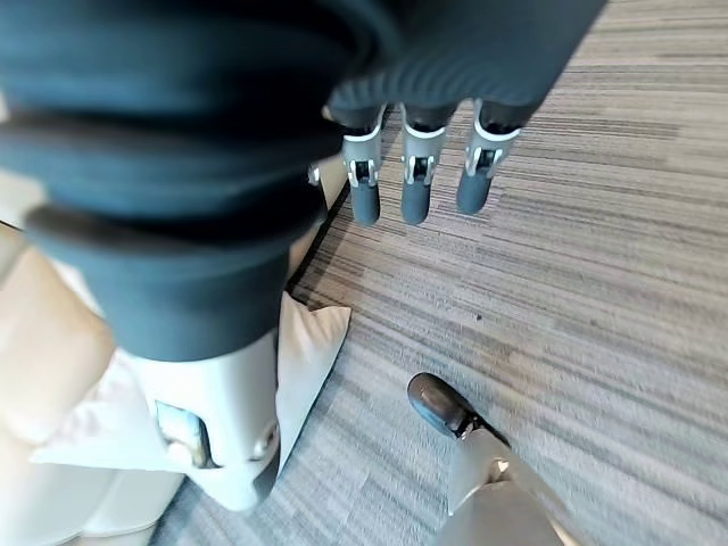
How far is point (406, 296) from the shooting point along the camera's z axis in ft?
2.48

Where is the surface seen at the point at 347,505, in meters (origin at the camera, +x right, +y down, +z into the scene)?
(0.001, 0.395, 0.665)

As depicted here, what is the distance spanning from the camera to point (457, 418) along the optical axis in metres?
0.57

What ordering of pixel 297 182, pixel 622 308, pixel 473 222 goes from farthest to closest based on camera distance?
pixel 473 222 > pixel 622 308 > pixel 297 182

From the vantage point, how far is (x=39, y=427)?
1.918 ft

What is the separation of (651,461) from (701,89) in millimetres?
633

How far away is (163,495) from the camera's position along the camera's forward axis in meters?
0.77

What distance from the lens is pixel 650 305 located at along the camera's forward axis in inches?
22.02

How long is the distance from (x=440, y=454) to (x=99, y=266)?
2.196 ft

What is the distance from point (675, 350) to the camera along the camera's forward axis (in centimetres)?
52.8

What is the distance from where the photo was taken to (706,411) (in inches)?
19.28

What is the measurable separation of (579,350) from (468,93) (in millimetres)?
622

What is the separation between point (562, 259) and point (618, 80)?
389 millimetres

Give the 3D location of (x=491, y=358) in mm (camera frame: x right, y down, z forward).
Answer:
(255, 121, 636)

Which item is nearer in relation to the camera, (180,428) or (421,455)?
(180,428)

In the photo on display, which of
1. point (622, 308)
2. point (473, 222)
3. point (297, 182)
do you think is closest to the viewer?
point (297, 182)

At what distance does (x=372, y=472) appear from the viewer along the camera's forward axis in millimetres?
664

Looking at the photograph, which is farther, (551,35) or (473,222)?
(473,222)

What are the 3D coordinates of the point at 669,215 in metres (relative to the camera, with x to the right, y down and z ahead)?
(0.523, -0.121, 0.587)

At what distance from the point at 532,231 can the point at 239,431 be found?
2.391 feet

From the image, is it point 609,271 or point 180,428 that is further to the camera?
point 609,271

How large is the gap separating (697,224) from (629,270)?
4.63 inches

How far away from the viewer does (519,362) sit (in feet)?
2.02
